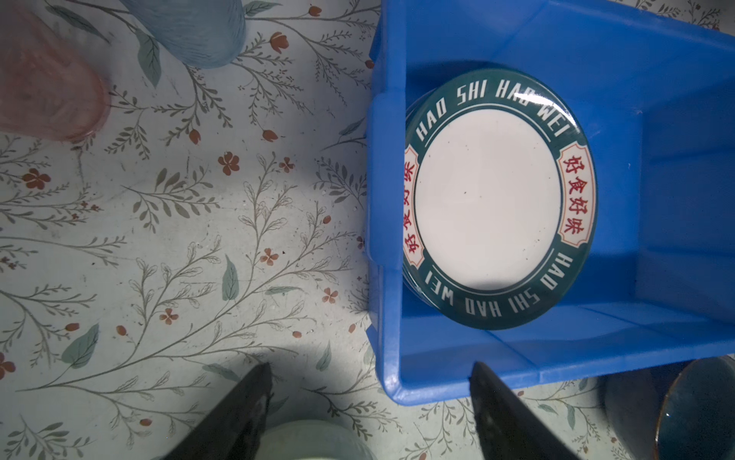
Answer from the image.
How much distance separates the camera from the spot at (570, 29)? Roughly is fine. 19 cm
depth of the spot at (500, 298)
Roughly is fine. 23 cm
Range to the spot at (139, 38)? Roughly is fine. 20 cm
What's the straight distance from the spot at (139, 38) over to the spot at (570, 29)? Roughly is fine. 32 cm
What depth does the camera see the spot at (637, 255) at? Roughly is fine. 31 cm
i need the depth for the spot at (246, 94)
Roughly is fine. 22 cm
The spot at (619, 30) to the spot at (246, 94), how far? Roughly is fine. 29 cm
